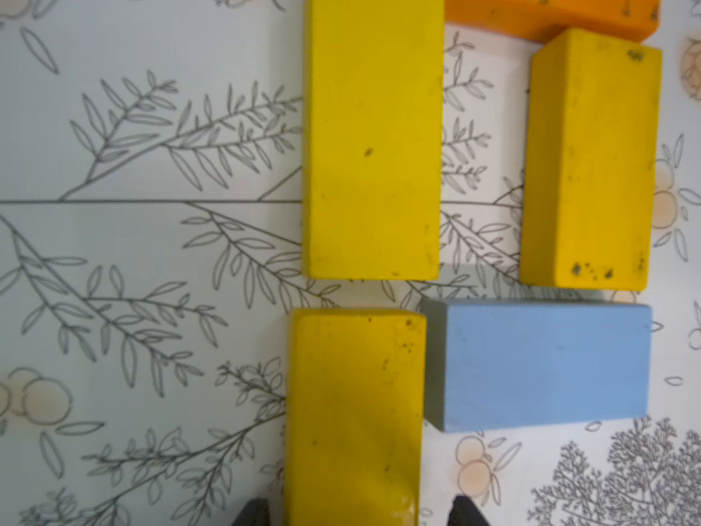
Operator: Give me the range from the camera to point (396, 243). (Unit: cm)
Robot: 8.8 cm
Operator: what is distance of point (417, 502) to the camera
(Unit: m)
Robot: 0.087 m
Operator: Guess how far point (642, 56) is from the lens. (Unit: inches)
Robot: 4.1 in
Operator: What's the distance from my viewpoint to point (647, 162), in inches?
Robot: 4.2 in
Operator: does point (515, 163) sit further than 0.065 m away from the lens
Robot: yes
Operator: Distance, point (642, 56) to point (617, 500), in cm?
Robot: 11.9 cm
